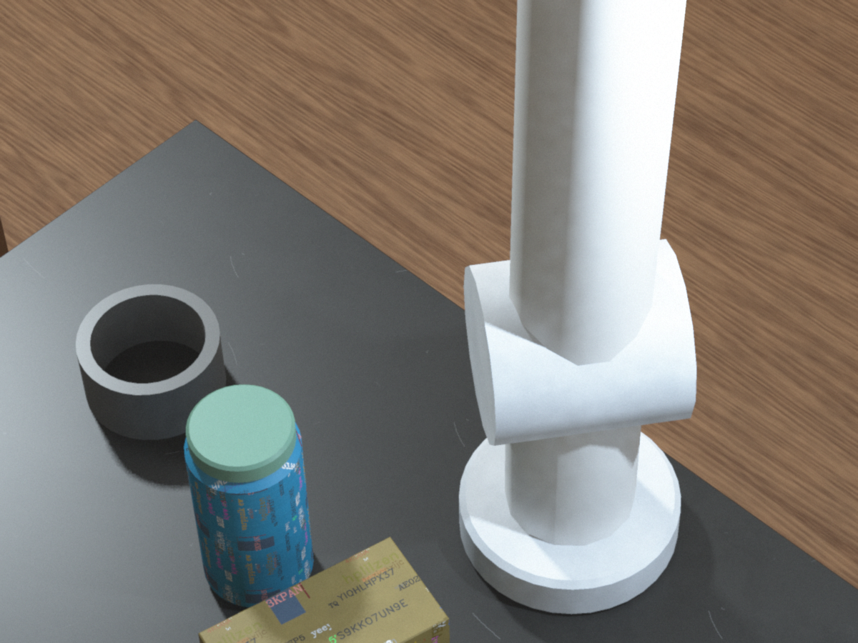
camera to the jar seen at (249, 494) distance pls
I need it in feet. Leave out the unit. 4.4
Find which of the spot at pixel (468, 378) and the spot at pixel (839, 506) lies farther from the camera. spot at pixel (839, 506)
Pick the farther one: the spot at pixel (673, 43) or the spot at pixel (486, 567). spot at pixel (486, 567)
